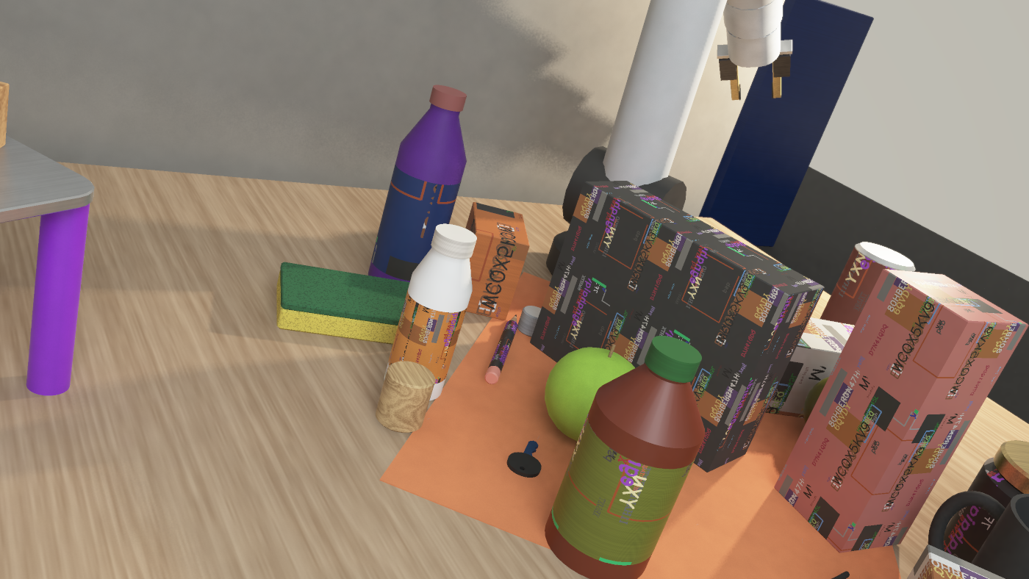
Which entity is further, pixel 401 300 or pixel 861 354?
pixel 401 300

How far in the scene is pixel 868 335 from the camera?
2.075 feet

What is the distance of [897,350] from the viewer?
0.612m

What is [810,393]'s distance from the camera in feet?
2.569

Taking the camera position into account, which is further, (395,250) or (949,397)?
(395,250)

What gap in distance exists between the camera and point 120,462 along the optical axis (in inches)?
20.29

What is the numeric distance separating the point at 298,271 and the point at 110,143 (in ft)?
1.035

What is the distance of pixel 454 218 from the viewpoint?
1038mm

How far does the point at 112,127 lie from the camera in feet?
2.972

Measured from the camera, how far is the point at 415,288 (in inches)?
24.99

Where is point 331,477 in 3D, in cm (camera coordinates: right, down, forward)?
(-11.3, 11.7, 55.8)

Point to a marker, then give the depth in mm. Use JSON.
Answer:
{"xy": [501, 351], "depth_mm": 749}

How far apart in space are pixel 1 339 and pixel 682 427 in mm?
439

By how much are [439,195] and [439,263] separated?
16.9cm

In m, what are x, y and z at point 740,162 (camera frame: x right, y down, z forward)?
(0.914, -0.513, 3.637)

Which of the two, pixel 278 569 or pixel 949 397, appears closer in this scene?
pixel 278 569

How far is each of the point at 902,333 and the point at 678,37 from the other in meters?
0.362

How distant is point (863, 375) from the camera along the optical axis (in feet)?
2.080
